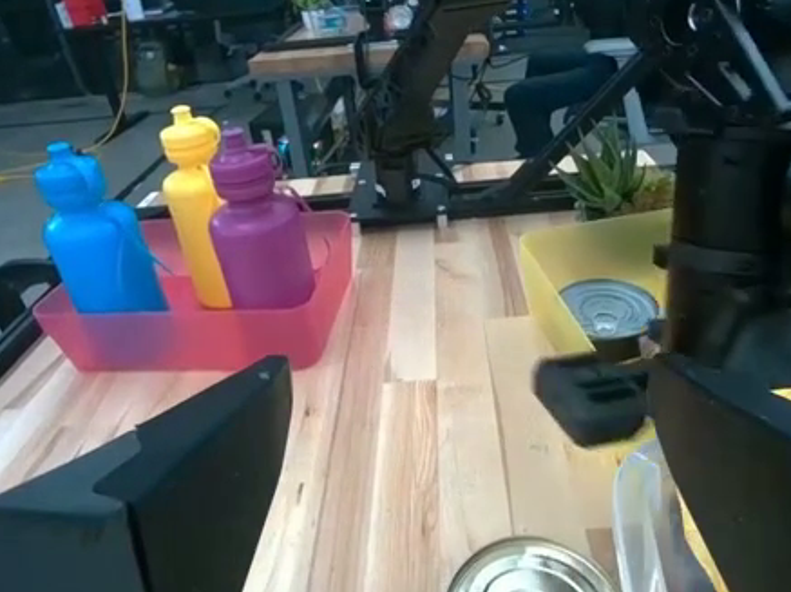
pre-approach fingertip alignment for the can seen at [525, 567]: 39 mm to the right and 182 mm down
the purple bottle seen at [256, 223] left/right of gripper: left
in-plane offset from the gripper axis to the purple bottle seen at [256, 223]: 142 mm to the left and 59 mm down
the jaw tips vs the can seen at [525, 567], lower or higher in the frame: higher
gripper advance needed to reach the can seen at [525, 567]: 129 mm
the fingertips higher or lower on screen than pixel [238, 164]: lower
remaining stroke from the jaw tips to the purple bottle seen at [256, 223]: 337 mm
